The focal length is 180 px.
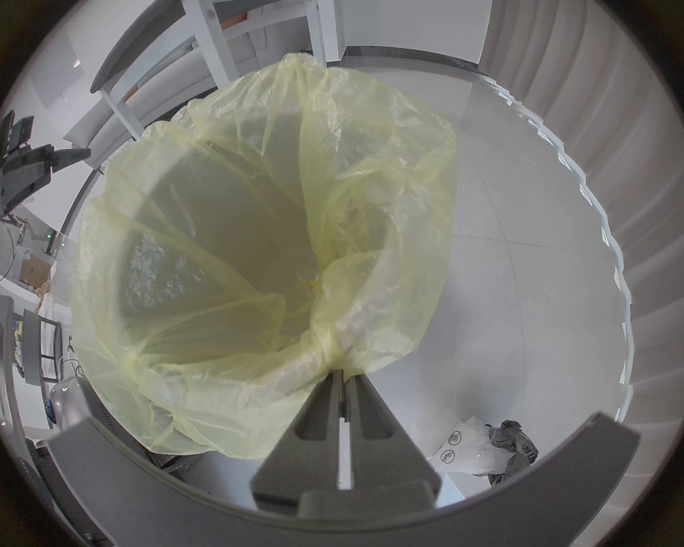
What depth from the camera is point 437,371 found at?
253 mm

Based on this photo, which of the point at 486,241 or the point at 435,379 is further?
the point at 486,241

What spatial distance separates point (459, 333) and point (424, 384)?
0.103m

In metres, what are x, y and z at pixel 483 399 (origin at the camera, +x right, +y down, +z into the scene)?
(0.242, 0.214, 0.225)

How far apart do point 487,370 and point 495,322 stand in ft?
0.284

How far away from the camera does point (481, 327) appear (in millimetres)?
268

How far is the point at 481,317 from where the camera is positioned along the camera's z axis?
0.273 meters

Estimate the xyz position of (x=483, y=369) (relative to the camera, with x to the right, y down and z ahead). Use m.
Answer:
(0.242, 0.164, 0.243)

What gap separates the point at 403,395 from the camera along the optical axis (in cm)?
24.6

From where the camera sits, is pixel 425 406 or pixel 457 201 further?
pixel 457 201

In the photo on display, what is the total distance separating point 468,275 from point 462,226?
0.349 ft

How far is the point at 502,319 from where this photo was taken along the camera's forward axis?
266mm

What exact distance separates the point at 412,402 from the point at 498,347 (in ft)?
0.594

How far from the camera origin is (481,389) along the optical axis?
23.2 cm

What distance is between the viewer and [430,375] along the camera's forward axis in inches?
9.96

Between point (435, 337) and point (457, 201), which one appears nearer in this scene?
point (435, 337)

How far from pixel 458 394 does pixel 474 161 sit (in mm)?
573

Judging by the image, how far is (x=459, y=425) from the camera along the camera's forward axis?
210 millimetres

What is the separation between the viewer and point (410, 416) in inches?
9.18

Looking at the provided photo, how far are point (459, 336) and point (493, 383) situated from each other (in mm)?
113

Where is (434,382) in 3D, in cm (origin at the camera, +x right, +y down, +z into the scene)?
(14.7, 17.3, 24.8)
